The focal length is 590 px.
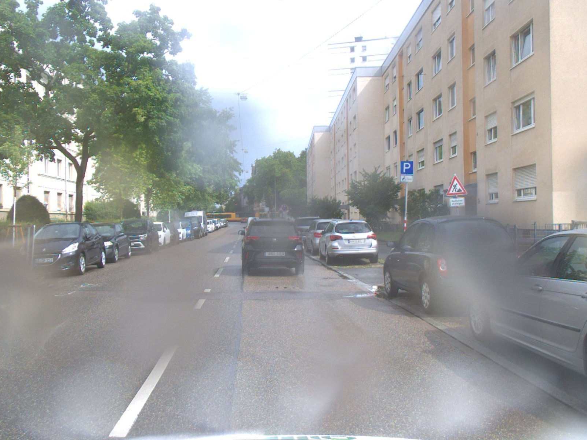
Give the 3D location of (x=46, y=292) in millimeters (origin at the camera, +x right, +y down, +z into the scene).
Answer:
(-5158, 1439, 12246)

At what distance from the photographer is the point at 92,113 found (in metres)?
27.9

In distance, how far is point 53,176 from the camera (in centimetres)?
5347

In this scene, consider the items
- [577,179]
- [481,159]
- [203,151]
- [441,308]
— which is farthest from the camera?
[203,151]

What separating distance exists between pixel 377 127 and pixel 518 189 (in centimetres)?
3453

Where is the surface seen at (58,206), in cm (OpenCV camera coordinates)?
(-2204, -117, 5508)

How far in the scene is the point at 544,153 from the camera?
23.0 metres

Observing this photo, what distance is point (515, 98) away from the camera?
25.8 meters

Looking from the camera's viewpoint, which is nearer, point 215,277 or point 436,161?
point 215,277

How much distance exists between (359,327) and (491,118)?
2338 cm

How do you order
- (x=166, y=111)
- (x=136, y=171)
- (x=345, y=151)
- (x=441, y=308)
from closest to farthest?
1. (x=441, y=308)
2. (x=166, y=111)
3. (x=136, y=171)
4. (x=345, y=151)

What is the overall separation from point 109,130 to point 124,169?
16108 mm

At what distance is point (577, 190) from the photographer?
22338 millimetres

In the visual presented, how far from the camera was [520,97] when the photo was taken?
994 inches

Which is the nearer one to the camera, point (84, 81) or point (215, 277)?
point (215, 277)

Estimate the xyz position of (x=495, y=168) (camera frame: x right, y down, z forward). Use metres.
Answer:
(9.57, -2.31, 28.27)

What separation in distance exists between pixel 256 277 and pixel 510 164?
15.5 m

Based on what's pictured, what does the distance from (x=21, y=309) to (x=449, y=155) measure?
30292 mm

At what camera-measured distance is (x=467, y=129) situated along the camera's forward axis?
33.2 metres

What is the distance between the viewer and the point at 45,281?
15.1 metres

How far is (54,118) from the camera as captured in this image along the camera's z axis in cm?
2927

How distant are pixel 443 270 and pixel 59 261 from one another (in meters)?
10.9

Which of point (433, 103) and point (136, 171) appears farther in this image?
point (136, 171)
